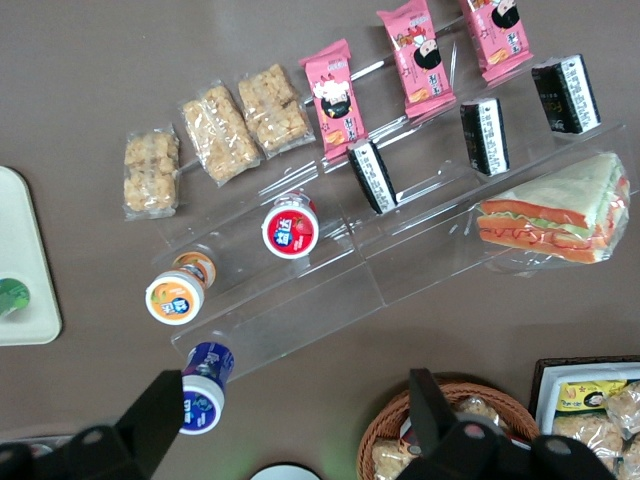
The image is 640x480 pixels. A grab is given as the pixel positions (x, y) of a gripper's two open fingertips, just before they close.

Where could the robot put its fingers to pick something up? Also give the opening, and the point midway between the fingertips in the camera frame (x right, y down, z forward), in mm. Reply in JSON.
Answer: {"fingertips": [[120, 174], [186, 173]], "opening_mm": 85, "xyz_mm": [-221, -86, 495]}

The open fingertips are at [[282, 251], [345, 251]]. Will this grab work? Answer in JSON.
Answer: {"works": false, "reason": "finger_hits_object"}

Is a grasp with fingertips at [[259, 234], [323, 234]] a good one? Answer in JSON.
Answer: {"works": true}

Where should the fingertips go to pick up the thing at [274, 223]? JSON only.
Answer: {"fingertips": [[256, 216], [326, 232]]}

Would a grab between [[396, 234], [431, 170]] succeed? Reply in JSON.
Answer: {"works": false, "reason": "misses"}

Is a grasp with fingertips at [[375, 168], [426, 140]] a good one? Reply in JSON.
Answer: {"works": false, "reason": "finger_hits_object"}

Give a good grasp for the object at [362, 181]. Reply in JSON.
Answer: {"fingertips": [[348, 185], [392, 164]]}

